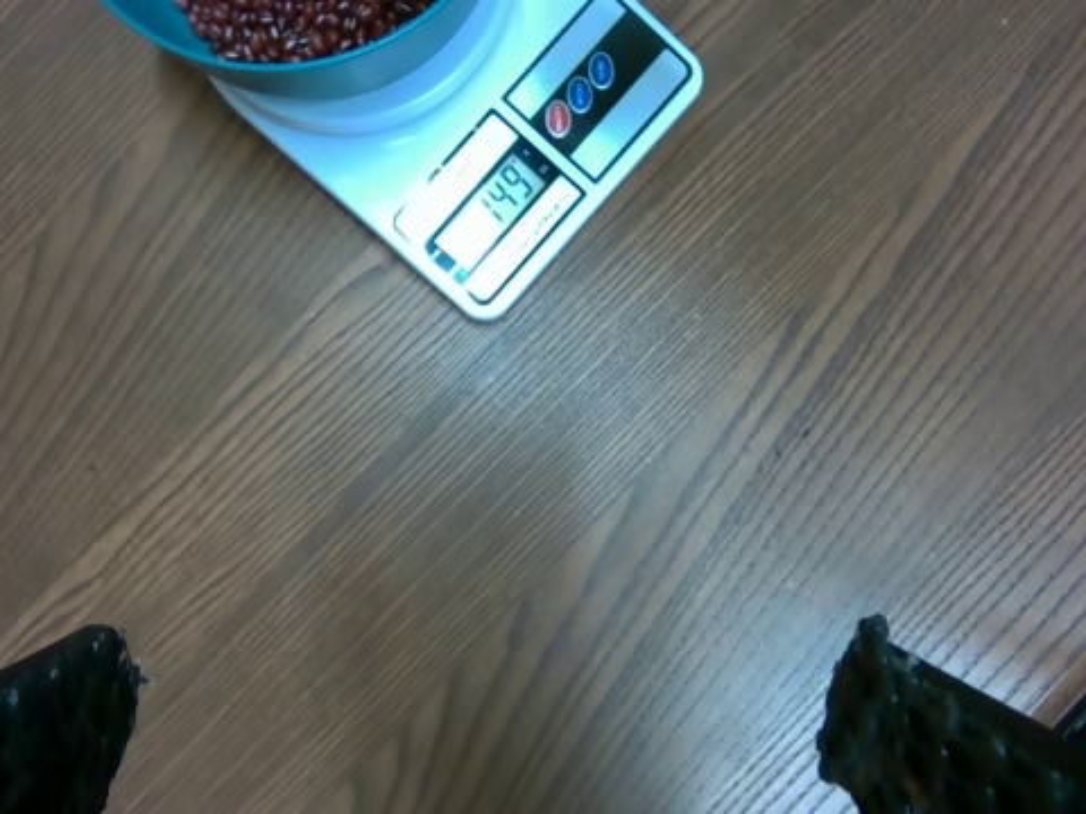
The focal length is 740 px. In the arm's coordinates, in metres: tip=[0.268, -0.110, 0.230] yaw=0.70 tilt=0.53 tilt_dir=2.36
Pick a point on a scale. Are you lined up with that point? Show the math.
Scale: pixel (476, 157)
Spot straight below the gripper: (515, 519)
Offset right in the picture ≈ -0.019 m
Offset up in the picture ≈ 0.158 m
Picture right, in the arm's axes = (cos(yaw), sin(yaw)) = (cos(0.70), sin(0.70)) = (0.765, 0.644)
Picture up, in the arm's axes = (-sin(yaw), cos(yaw)) = (-0.644, 0.765)
Move = offset right × picture right + offset up × picture up = -0.019 × (0.765, 0.644) + 0.158 × (-0.644, 0.765) = (-0.116, 0.109) m
Goal = tip + move = (0.268, -0.110) + (-0.116, 0.109) = (0.152, -0.001) m
Length of the move = √((-0.116)² + 0.109²) = 0.159 m
Lined up (within 0.02 m)? 0.159 ≥ 0.02, so no
